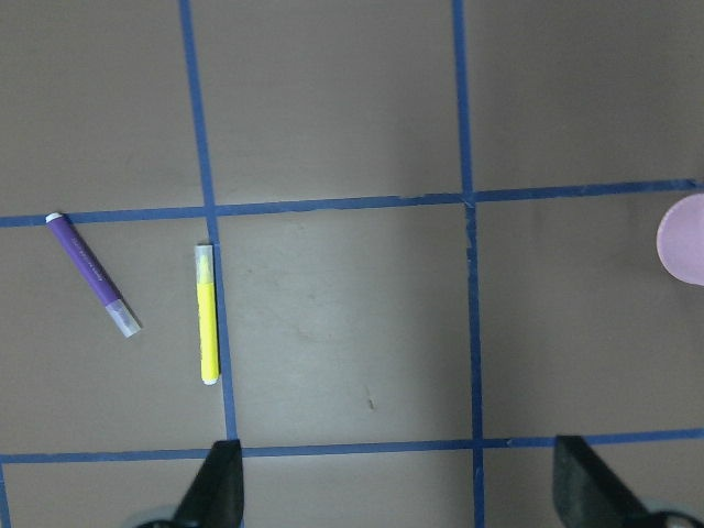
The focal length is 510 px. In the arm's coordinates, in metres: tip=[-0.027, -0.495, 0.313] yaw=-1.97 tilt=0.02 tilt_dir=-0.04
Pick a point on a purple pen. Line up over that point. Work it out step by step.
Purple pen: pixel (72, 242)
Going straight down, the gripper lands at: (373, 295)
Gap right in the image ≈ -0.280 m
Gap up in the image ≈ 0.057 m
Image right, in the arm's axes = (cos(yaw), sin(yaw)) = (cos(-1.97), sin(-1.97)) = (-0.389, -0.921)
Image up, in the arm's axes = (-sin(yaw), cos(yaw)) = (0.921, -0.389)
Move = gap right × image right + gap up × image up = -0.280 × (-0.389, -0.921) + 0.057 × (0.921, -0.389) = (0.161, 0.236) m
Goal = tip + move = (-0.027, -0.495) + (0.161, 0.236) = (0.134, -0.259) m
Distance to move = √(0.161² + 0.236²) = 0.286 m
Lined up before moving (within 0.02 m)? 0.286 ≥ 0.02, so no
